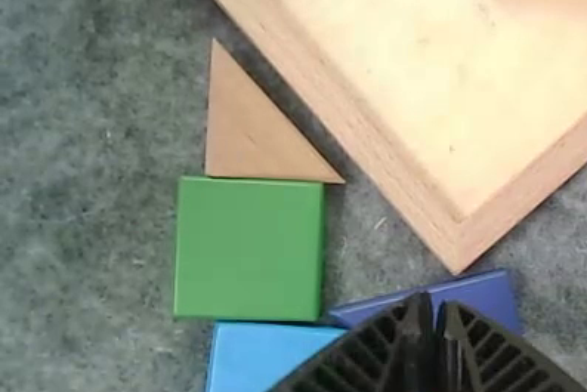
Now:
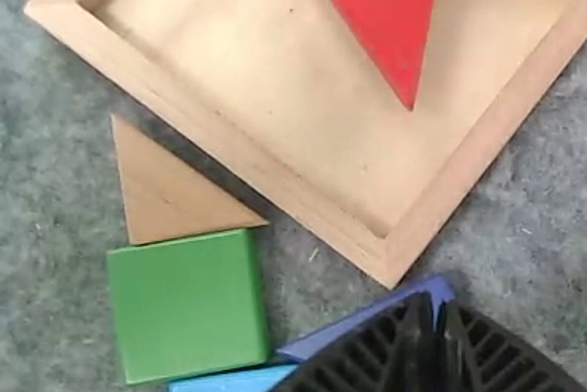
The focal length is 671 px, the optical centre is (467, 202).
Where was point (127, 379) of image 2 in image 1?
[175, 311]
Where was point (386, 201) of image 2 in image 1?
[464, 186]
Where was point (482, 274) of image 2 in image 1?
[539, 277]
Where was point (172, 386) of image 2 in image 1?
[217, 326]
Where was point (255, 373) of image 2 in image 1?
[302, 330]
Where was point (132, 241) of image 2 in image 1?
[207, 172]
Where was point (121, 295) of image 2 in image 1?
[187, 223]
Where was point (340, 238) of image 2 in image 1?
[416, 214]
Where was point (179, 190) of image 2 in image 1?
[265, 130]
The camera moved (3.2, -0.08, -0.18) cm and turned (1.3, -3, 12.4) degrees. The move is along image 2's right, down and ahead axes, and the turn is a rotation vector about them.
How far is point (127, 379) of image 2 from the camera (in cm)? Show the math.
Same point in image 1: (175, 311)
Lens distortion: small
Corrected for the turn = (175, 311) rotated by (-1.3, 3, -12.4) degrees = (245, 380)
Parallax in x = 245 - 127 = 118 px
Pixels from centre = 245 - 467 = -222 px
Depth = (focal length * move right - pixels from centre * move ahead) / parallax = (671 * 3.2 - (-222) * (-0.18)) / 118 = (2147.2 - 39.96) / 118 = 2107.24 / 118 = 17.9 cm
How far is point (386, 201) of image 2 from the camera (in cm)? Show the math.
Same point in image 1: (464, 186)
Lens distortion: small
Corrected for the turn = (464, 186) rotated by (-1.3, 3, -12.4) degrees = (497, 198)
Parallax in x = 497 - 386 = 111 px
Pixels from centre = 497 - 467 = 30 px
Depth = (focal length * move right - pixels from centre * move ahead) / parallax = (671 * 3.2 - 30 * (-0.18)) / 111 = (2147.2 - (-5.4)) / 111 = 2152.6 / 111 = 19.4 cm
